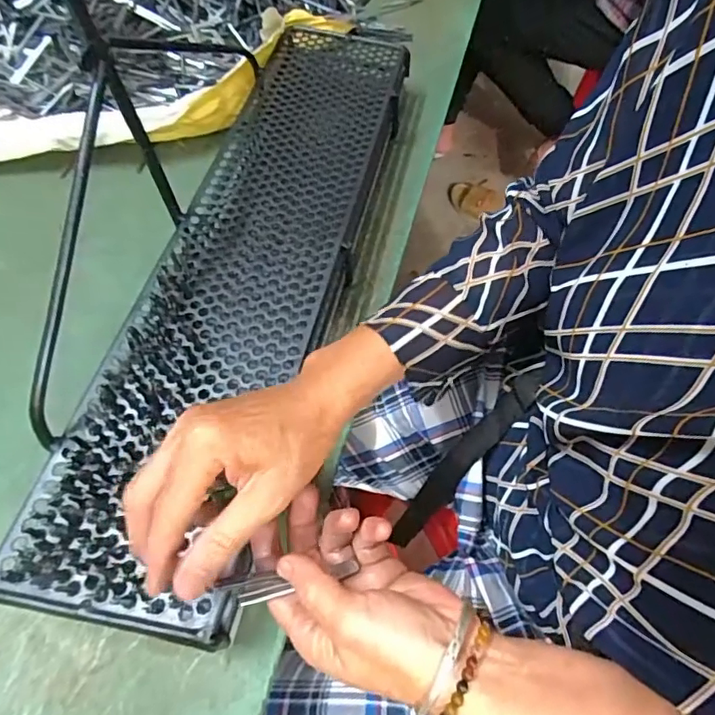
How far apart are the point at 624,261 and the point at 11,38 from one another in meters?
0.722

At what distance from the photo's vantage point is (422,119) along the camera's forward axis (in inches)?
25.50

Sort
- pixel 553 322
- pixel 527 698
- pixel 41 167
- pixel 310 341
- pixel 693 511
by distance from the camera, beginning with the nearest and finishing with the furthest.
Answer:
pixel 693 511
pixel 527 698
pixel 553 322
pixel 310 341
pixel 41 167

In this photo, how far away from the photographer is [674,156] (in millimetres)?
228

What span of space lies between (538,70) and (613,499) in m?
1.017

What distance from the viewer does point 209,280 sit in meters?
0.455

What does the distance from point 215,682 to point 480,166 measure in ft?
4.618

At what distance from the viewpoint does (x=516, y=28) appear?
977mm

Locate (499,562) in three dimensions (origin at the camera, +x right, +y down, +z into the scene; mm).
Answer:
(117, 165, 434)

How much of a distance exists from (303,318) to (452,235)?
3.195 ft

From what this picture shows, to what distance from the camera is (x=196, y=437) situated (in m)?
0.283

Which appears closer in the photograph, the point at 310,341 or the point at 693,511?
the point at 693,511

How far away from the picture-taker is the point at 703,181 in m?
0.213

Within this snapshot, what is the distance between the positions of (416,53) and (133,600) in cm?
71.0

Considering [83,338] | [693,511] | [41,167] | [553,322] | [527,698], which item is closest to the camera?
[693,511]

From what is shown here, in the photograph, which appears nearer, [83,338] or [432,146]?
[83,338]

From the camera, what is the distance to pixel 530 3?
93.8 centimetres

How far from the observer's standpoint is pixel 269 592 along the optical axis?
311mm

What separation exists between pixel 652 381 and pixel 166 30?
69.5 centimetres

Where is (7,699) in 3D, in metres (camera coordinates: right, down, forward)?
(-0.220, 0.217, 0.390)

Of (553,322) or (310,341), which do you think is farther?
(310,341)

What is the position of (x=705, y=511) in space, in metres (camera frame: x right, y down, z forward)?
(0.146, 0.064, 0.211)

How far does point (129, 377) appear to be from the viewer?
0.407m
